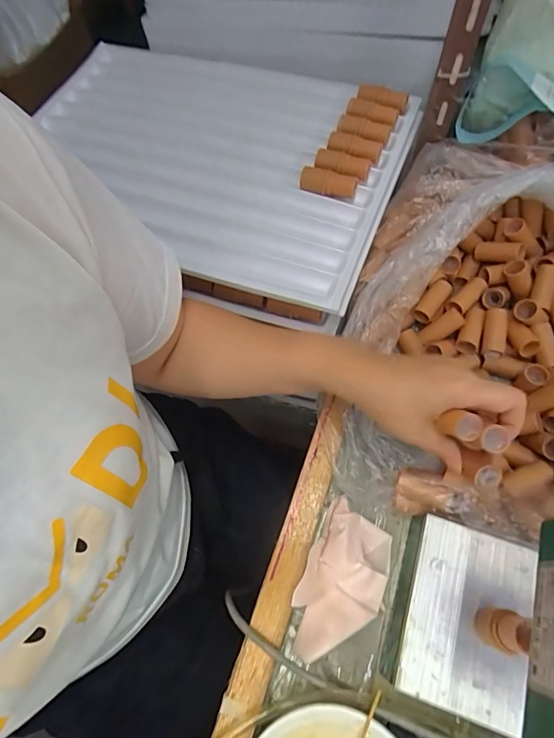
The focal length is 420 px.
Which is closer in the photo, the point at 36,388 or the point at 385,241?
the point at 36,388

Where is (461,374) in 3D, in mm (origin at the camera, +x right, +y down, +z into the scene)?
(137, 4, 314)

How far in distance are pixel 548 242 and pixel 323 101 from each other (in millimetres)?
305

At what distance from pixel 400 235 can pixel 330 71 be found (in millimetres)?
266

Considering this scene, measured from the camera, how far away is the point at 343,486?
380mm

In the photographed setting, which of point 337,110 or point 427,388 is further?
point 337,110

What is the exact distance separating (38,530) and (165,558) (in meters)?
0.201

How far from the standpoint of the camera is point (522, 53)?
1.472 feet

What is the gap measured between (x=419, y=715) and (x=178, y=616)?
0.224 m

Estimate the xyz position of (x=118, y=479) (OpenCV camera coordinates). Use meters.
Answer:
(-0.097, 0.067, 0.259)

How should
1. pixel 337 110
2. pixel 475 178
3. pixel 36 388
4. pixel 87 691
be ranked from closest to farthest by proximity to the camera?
1. pixel 36 388
2. pixel 87 691
3. pixel 475 178
4. pixel 337 110

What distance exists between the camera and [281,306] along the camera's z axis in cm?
43.5

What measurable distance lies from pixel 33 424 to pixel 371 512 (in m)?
0.292

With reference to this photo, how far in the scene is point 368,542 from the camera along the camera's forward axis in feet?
1.220

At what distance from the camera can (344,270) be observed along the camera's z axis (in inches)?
15.98

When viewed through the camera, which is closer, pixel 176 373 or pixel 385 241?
pixel 176 373

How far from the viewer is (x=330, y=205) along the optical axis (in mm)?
433

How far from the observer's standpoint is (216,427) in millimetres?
511

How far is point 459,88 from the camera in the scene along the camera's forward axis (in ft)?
1.482

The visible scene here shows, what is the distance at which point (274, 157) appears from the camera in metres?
0.472

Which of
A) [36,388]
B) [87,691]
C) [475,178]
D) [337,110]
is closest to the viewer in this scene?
[36,388]

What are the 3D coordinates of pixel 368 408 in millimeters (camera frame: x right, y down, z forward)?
(72, 31, 333)

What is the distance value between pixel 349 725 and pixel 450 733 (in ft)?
0.245
